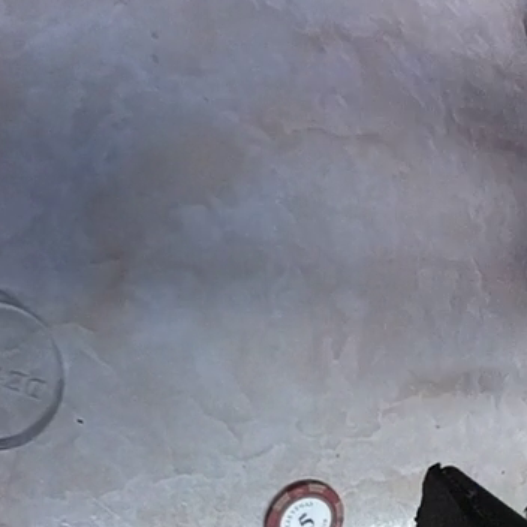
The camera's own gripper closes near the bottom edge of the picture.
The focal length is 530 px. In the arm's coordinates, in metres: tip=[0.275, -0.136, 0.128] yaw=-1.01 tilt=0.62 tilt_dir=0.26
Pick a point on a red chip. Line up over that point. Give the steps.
Red chip: pixel (306, 514)
Spot straight below the gripper: (136, 407)
Gap right in the image ≈ 0.077 m
Gap up in the image ≈ -0.058 m
Image right, in the arm's axes = (cos(yaw), sin(yaw)) = (cos(-1.01), sin(-1.01)) = (0.532, -0.847)
Image up, in the arm's axes = (-sin(yaw), cos(yaw)) = (0.847, 0.532)
Move = gap right · image right + gap up · image up = 0.077 · (0.532, -0.847) + (-0.058) · (0.847, 0.532) = (-0.008, -0.096) m
New position = tip + move = (0.275, -0.136) + (-0.008, -0.096) = (0.267, -0.232) m
Length of the move = √((-0.008)² + (-0.096)²) = 0.096 m
Lined up before moving (within 0.02 m)? 0.096 ≥ 0.02, so no
